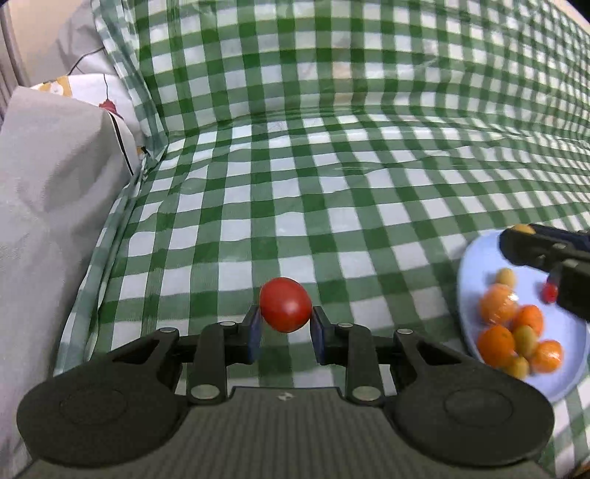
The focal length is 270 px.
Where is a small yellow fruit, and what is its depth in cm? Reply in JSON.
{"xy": [505, 276], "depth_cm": 21.8}
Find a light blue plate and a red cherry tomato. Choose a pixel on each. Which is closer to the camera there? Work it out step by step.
Light blue plate: at (482, 260), depth ≈ 24.9 cm
Red cherry tomato: at (285, 305), depth ≈ 14.6 cm
Comparison: 14.6 < 24.9
Closer: red cherry tomato
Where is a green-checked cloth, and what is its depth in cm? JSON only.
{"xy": [336, 147], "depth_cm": 40.4}
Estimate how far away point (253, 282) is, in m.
0.265
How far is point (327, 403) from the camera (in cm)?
5.7
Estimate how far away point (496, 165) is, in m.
0.362
